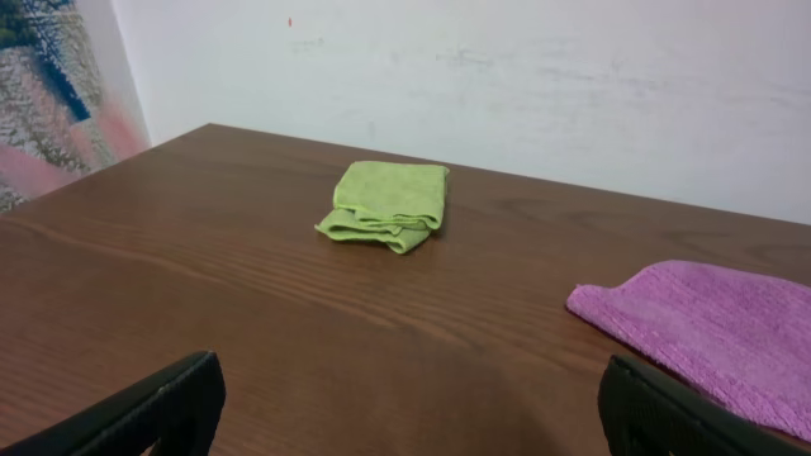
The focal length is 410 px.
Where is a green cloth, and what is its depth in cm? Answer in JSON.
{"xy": [389, 194], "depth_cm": 45.1}
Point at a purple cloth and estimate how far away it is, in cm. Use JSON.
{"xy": [716, 321], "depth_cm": 36.1}
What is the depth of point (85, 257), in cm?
38.8
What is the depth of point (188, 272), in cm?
37.9
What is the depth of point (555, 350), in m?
0.326
